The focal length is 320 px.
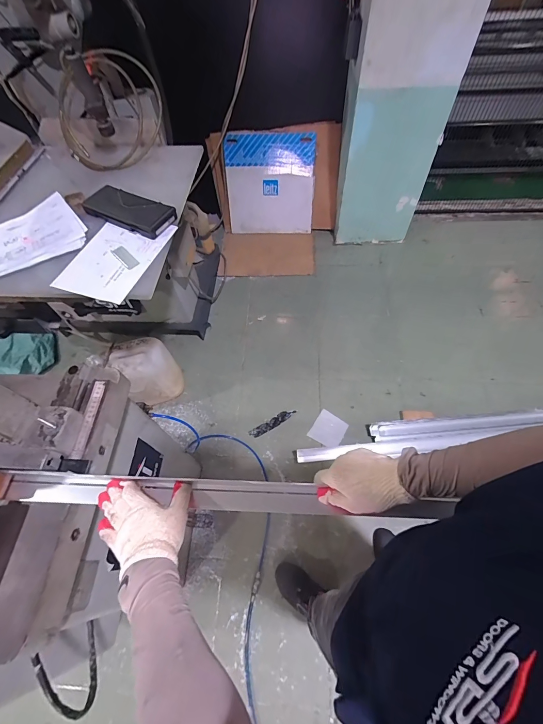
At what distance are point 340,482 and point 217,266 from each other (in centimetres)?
196.0

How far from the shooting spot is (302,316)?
1.935m

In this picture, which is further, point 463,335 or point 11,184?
point 463,335

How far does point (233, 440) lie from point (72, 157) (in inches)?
50.50

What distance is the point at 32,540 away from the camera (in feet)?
1.725

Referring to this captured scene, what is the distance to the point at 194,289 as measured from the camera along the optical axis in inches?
71.86

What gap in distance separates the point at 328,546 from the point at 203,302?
4.596 ft

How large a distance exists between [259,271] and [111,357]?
1.114 metres

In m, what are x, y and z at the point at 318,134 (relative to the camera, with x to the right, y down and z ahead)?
(0.295, -1.420, 2.007)

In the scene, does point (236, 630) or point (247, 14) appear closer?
point (236, 630)

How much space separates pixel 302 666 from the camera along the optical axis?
3.744 feet

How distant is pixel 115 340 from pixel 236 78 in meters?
1.676

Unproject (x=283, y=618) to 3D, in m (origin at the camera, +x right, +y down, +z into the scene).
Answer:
(0.044, 0.964, 1.209)

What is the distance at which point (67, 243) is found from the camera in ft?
2.935

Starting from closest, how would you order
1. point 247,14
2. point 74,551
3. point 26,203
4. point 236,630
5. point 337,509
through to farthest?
point 337,509 < point 74,551 < point 26,203 < point 236,630 < point 247,14

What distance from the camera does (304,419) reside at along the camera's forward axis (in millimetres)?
1574

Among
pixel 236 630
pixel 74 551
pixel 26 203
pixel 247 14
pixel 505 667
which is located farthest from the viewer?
pixel 247 14

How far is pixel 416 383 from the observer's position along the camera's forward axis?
1.677 metres

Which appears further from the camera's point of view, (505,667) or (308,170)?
(308,170)

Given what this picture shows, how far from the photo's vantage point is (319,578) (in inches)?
49.67

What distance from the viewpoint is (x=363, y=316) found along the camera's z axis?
189.9cm

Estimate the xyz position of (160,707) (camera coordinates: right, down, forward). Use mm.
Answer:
(-96, 299, 278)

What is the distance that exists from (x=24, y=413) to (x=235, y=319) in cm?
143.5
